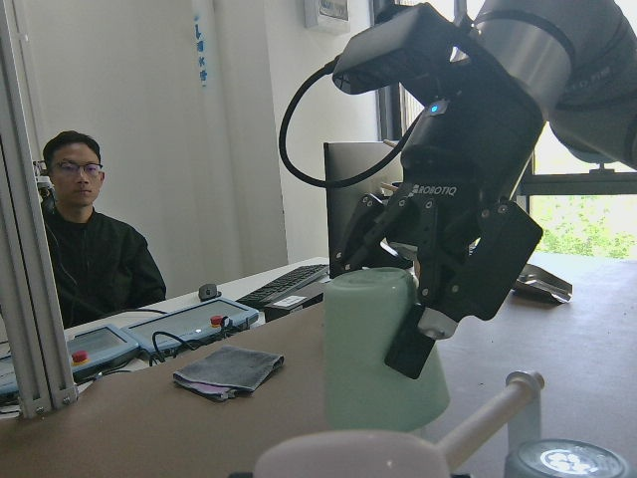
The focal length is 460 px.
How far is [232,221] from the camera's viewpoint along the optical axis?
273.0 cm

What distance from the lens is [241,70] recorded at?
248.8cm

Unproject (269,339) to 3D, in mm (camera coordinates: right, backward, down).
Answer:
(-89, -825, 173)

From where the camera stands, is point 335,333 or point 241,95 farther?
point 241,95

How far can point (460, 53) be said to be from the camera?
0.260m

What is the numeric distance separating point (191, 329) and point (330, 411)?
917 millimetres

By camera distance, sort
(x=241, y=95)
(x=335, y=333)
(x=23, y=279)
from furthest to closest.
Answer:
(x=241, y=95) → (x=23, y=279) → (x=335, y=333)

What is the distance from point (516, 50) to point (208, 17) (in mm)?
2561

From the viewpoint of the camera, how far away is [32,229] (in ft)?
1.957

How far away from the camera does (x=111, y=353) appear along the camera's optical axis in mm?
1014

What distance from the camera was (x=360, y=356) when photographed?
25.9cm

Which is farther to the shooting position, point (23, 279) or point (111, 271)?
point (111, 271)

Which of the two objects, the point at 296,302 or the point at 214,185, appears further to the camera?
the point at 214,185

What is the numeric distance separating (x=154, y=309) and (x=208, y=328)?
0.346 meters

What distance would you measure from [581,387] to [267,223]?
215.6 cm

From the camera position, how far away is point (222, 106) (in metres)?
2.596

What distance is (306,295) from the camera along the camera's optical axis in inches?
47.65

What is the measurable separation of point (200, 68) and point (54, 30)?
71.2 cm

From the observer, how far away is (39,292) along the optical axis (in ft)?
1.993

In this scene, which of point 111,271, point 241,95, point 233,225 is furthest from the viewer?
point 233,225

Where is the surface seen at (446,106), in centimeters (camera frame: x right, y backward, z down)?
(7.5, -27.1, -8.0)

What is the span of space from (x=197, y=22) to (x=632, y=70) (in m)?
2.557

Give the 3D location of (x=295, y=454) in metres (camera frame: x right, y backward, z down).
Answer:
(-0.006, -0.125, 0.057)
